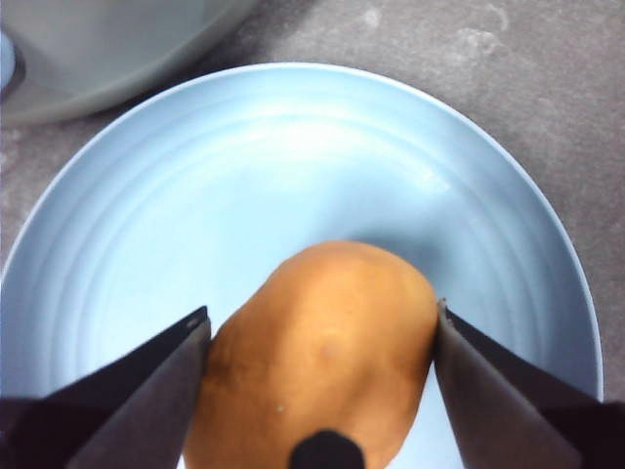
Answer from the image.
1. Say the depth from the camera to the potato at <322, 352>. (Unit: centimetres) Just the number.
9.9
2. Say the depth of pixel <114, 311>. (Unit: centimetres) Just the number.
16.9
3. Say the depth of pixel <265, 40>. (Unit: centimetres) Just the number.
19.0
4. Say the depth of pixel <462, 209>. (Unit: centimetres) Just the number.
16.2
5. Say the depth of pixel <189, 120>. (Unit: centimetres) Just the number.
16.6
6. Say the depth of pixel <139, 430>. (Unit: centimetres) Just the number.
8.6
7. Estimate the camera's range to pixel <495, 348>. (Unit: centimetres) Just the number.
10.9
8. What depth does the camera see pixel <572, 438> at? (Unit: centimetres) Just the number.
8.5
